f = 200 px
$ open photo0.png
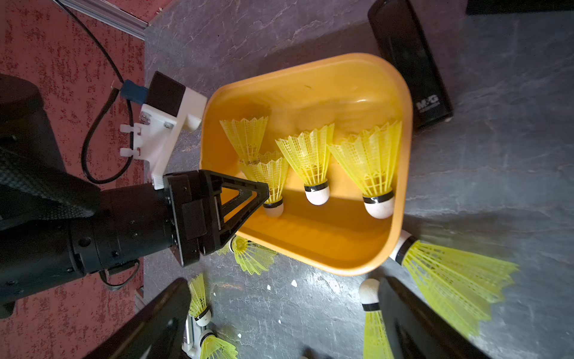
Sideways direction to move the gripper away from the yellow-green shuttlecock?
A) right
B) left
A)
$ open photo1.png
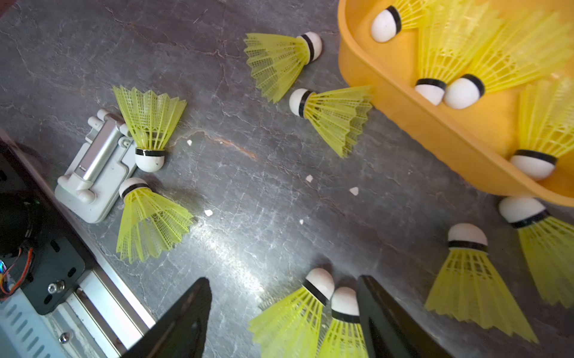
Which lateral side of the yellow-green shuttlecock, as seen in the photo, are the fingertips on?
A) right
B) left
A)
